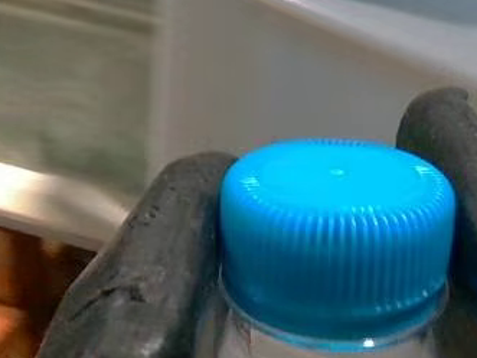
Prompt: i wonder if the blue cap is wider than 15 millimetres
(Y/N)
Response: Y.

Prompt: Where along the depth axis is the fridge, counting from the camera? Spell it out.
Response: Three hundred sixty-nine millimetres.

